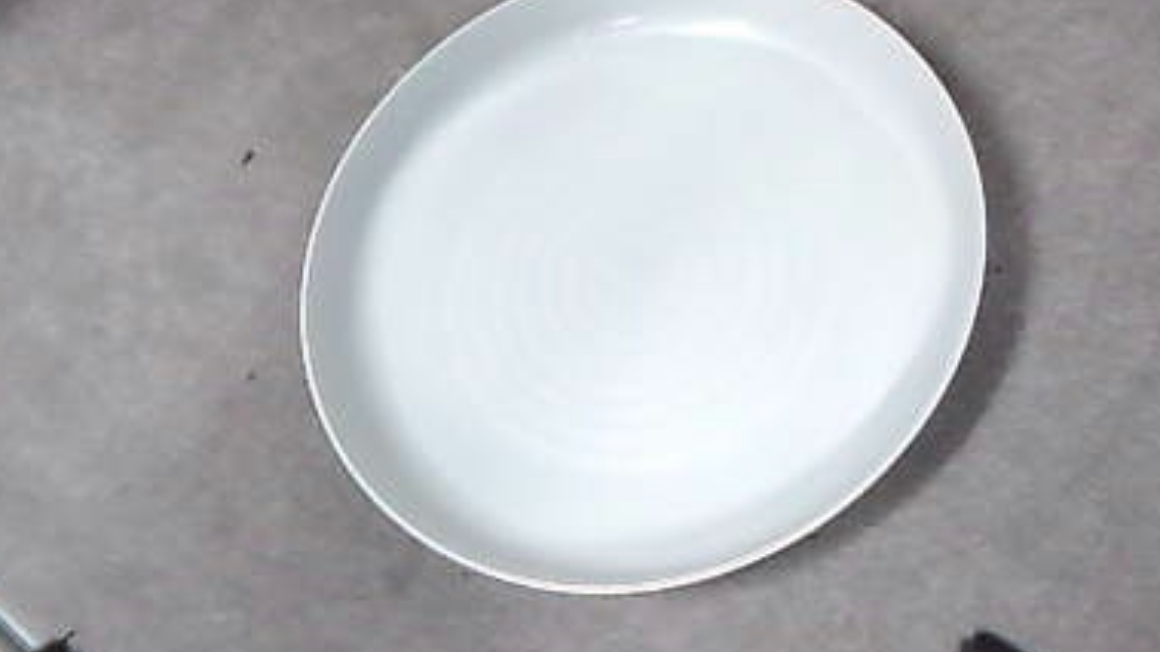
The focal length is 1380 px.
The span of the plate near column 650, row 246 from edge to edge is 18.5 cm.
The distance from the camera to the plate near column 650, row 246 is 38.1 cm.
